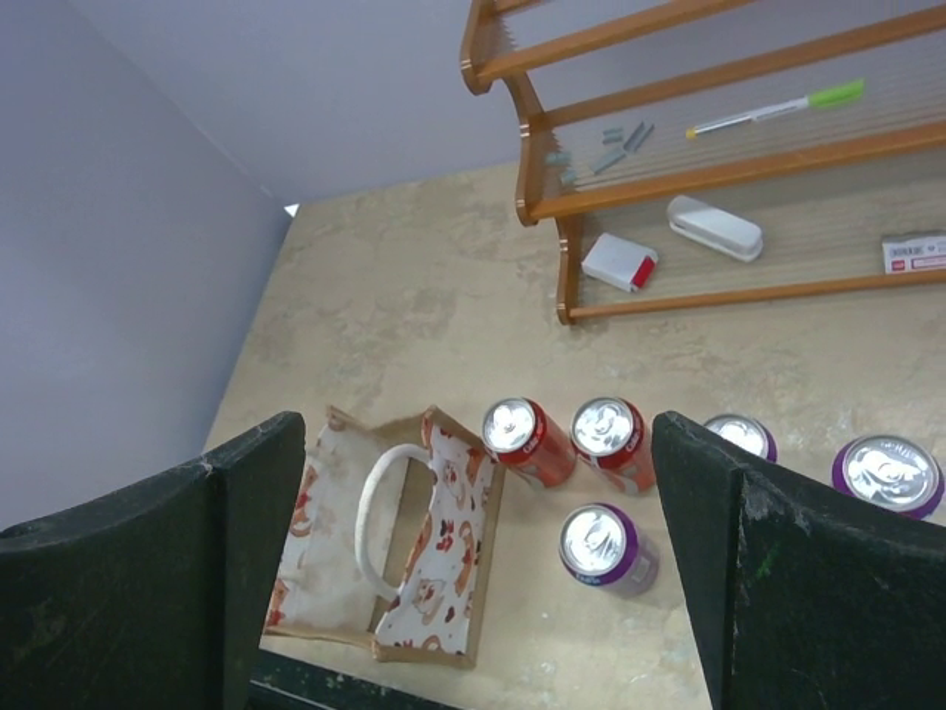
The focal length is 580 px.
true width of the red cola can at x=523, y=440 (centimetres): 6
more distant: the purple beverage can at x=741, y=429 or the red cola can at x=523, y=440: red cola can
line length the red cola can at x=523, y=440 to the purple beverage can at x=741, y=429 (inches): 7
